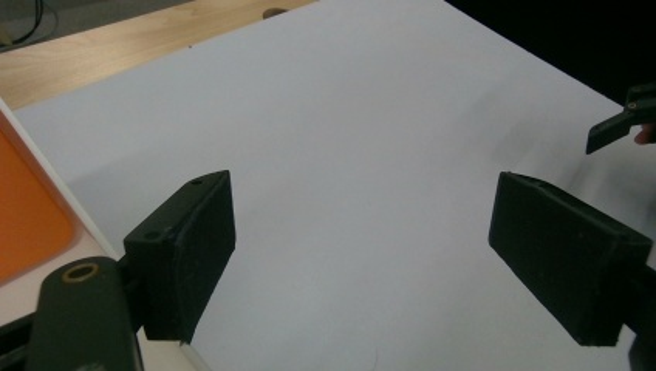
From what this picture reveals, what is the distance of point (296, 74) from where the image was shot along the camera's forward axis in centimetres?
36.1

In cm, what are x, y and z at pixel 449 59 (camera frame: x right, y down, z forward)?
(16.0, -16.6, 44.0)

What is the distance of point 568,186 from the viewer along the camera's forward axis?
0.349 metres

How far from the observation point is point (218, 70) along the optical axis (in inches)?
13.37

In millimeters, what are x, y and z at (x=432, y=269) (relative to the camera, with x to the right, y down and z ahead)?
(82, 66, 262)

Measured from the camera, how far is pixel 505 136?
0.374m

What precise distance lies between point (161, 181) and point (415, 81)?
0.298 meters

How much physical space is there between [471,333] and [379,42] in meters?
0.349

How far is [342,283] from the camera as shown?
241 mm

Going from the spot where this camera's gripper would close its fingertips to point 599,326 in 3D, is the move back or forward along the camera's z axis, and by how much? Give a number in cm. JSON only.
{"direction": "back", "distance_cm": 4.2}

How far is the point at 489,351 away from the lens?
235 millimetres

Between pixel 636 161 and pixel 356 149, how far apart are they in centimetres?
34.5

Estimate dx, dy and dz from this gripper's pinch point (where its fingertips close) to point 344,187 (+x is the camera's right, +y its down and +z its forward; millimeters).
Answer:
(4, 0, 178)

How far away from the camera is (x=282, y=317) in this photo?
22.0 cm

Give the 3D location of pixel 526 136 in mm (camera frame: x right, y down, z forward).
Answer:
(227, -56, 382)

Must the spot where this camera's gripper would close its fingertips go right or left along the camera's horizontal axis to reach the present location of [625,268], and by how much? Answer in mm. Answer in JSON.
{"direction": "right", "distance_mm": 49}

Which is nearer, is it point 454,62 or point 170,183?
point 170,183

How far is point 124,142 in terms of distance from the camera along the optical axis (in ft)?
0.887

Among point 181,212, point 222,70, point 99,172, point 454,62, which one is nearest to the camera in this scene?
point 181,212

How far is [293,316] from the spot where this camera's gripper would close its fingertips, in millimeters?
142

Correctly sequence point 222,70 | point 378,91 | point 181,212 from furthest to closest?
1. point 378,91
2. point 222,70
3. point 181,212

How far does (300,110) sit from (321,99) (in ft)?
0.095

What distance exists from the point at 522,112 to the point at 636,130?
152 mm

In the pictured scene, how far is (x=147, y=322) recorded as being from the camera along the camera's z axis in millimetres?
70

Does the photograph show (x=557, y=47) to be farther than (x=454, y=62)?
Yes

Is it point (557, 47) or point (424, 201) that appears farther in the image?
point (557, 47)

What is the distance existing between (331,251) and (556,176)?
10.46 inches
